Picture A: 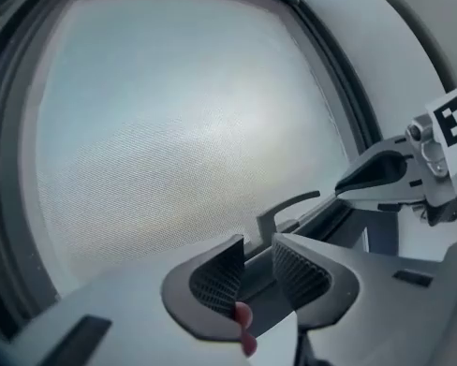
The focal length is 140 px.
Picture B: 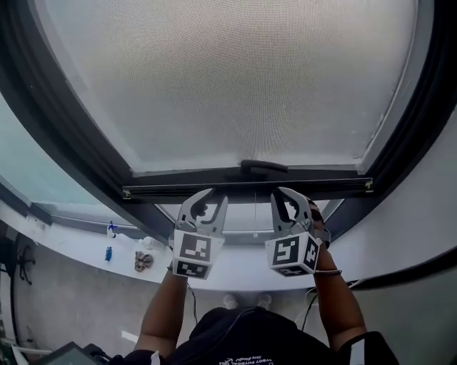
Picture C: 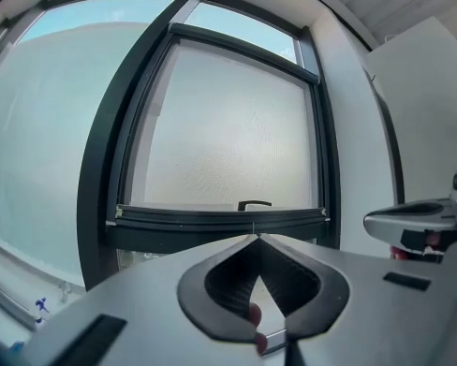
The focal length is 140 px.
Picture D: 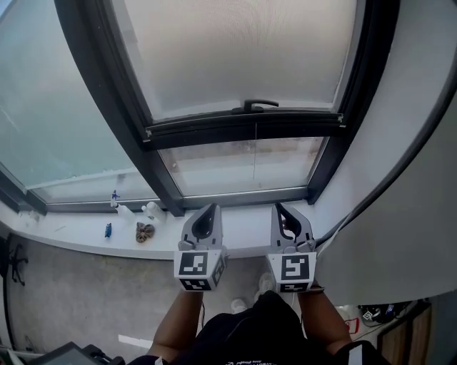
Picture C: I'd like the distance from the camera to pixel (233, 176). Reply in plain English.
Pixel (233, 176) sits about 550 millimeters away.
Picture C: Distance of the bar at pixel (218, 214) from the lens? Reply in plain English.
The bar at pixel (218, 214) sits about 457 millimeters away.
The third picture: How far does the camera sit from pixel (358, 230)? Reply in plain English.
Estimated at 432 millimeters.
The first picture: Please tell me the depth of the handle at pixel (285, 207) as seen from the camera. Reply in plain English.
219 millimeters.
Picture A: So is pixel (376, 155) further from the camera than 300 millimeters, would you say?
no
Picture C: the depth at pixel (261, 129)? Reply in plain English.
592 millimeters or so.
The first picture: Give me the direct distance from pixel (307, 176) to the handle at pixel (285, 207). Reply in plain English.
It comes to 141 millimeters.
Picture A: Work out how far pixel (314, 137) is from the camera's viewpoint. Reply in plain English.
Its depth is about 327 millimeters.
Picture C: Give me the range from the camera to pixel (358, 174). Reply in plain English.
It's roughly 460 millimeters from the lens.
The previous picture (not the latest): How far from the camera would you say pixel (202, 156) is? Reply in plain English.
Estimated at 522 millimeters.
